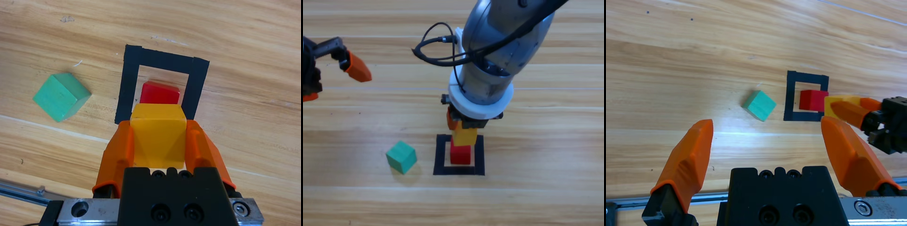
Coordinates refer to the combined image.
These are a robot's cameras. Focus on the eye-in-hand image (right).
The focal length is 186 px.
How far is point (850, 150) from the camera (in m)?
0.098
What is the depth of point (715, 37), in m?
0.330
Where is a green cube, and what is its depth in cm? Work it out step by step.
Pixel: (759, 105)
Edges: (752, 114), (766, 94)
Apparent span = sqrt((766 - 752)**2 + (114 - 94)**2) = 24 px
Physical span ~ 4.4 cm
Depth = focal length * physical span / apparent span = 186 * 4.4 / 24 = 34.1 cm
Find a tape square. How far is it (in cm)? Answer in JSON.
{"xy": [791, 97], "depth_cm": 38.5}
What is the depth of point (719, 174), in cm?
35.3
